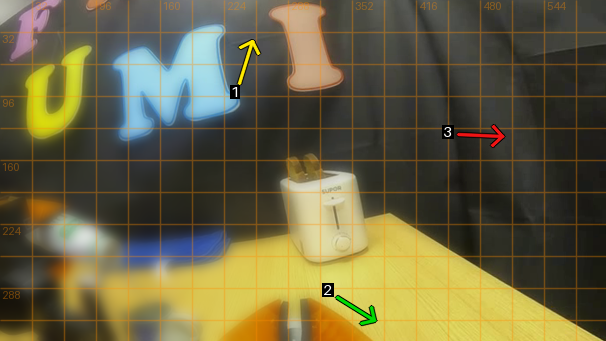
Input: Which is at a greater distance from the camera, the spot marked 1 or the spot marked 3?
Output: The spot marked 1.
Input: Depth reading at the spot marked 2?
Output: Approx. 25.8 cm.
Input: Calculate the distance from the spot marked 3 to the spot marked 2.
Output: Approx. 47.4 cm.
